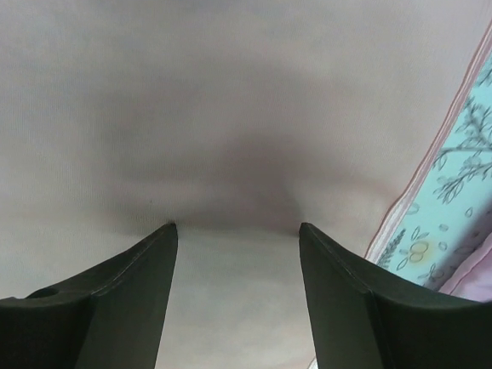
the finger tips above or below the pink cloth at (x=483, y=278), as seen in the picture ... above
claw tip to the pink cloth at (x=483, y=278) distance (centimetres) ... 12
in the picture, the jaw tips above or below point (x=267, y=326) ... above
